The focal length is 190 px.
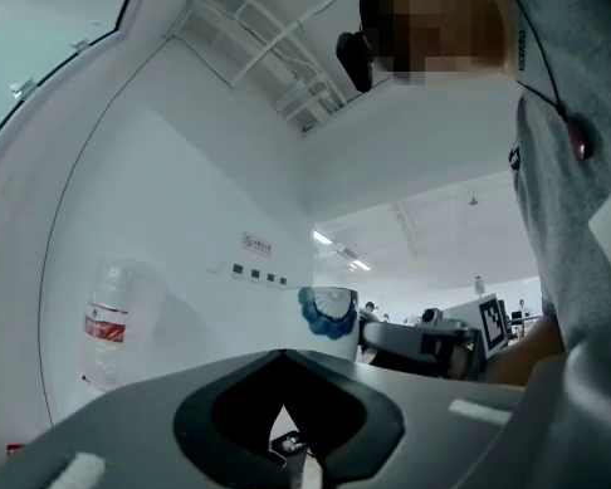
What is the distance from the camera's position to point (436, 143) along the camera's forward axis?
125.9 centimetres

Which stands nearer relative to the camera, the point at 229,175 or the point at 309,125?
the point at 229,175

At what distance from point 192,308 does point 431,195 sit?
3.367 metres

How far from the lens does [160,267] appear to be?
72.0 cm

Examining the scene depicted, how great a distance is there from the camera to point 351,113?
1843mm

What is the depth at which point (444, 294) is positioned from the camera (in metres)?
4.518

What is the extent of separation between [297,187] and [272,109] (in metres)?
0.917

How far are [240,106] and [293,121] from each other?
2.708 ft

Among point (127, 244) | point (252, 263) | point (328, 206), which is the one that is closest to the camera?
point (127, 244)

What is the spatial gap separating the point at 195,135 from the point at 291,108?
4.392ft

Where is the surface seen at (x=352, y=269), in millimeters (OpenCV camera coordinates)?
(1240, 649, 4897)

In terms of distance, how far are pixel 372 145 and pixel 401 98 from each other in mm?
616

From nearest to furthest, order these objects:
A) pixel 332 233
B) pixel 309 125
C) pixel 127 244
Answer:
pixel 127 244, pixel 309 125, pixel 332 233

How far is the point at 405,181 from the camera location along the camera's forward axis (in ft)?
4.480

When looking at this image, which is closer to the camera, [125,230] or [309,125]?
[125,230]

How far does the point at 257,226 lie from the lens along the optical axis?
127.0cm

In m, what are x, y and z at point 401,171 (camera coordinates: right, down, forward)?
(0.762, -0.580, 1.397)

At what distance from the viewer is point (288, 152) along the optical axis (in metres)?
1.811

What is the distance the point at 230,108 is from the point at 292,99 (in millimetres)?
798

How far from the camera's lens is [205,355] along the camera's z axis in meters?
0.783

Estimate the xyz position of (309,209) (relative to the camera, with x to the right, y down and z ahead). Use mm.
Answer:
(44, -340, 1820)

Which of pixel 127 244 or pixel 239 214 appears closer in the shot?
pixel 127 244

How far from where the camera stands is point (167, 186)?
82.0 cm
